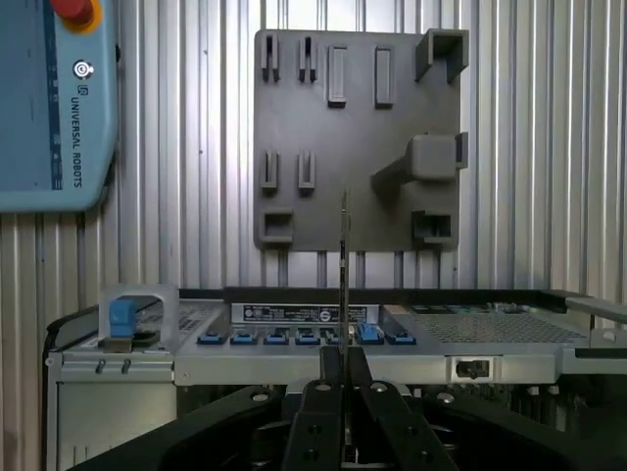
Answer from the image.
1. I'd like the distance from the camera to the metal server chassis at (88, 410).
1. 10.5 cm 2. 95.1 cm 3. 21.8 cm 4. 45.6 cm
3
